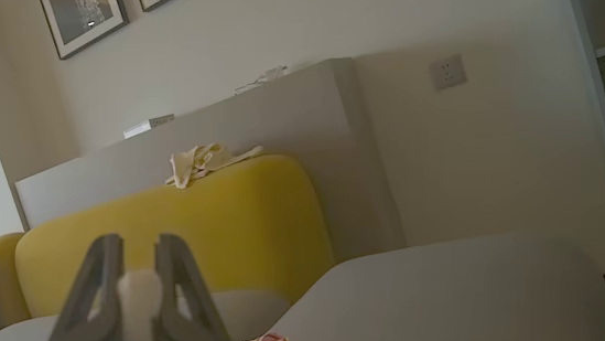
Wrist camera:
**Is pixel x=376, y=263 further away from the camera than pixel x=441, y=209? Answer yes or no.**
No

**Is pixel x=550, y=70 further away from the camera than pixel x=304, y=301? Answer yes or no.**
Yes

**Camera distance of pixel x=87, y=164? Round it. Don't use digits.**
Six feet

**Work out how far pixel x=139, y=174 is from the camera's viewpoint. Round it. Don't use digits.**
Six feet

